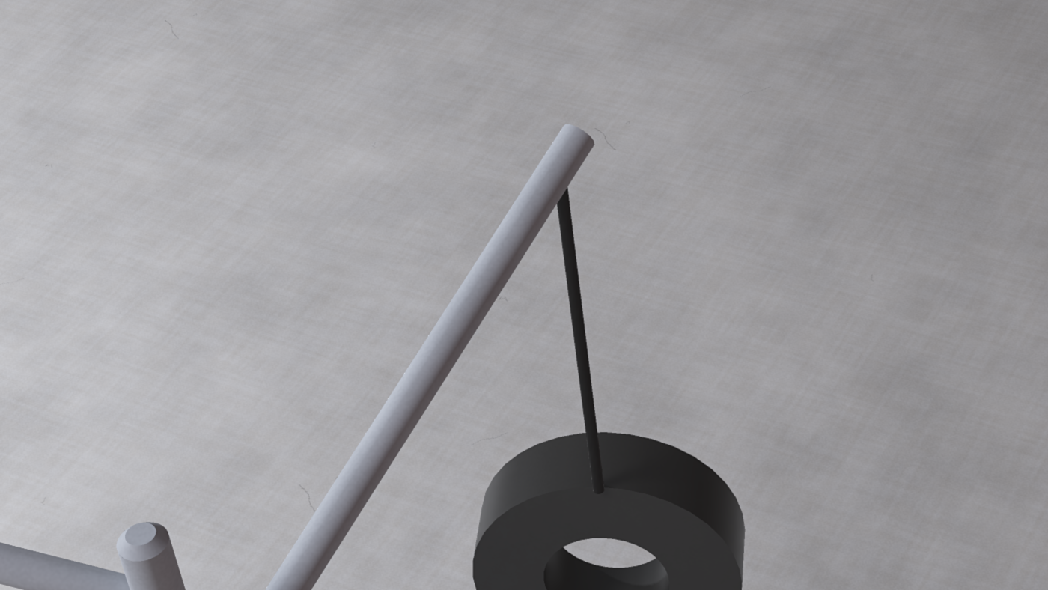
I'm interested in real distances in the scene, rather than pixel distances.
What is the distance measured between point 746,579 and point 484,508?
28.2 cm

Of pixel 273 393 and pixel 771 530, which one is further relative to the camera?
pixel 273 393

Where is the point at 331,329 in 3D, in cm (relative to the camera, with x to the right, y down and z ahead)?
(-8.2, 1.4, 98.0)

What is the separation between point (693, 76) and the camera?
1.089m

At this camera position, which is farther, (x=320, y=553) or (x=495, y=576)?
(x=495, y=576)

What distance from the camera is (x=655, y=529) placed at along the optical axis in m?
0.568

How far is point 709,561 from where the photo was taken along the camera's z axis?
57.4cm

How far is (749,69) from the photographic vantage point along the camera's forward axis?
1088mm

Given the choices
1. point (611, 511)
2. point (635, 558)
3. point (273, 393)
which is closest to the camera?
point (611, 511)

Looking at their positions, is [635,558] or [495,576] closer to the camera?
[495,576]

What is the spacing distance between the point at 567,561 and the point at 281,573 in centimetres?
15.3

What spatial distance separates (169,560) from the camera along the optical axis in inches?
16.60

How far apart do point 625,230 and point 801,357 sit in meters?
0.113

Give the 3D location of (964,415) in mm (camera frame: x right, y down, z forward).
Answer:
(172, 47, 900)

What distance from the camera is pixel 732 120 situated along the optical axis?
1.059 metres

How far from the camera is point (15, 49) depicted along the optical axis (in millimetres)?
1169

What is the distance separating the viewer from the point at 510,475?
580mm

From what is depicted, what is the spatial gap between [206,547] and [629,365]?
0.187m

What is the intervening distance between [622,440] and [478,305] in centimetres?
10.2

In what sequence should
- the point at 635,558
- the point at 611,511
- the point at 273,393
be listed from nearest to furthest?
1. the point at 611,511
2. the point at 635,558
3. the point at 273,393

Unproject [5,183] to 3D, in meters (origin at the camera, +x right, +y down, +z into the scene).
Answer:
(-0.244, -0.053, 1.084)

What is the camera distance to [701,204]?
3.335ft

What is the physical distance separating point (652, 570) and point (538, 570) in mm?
35
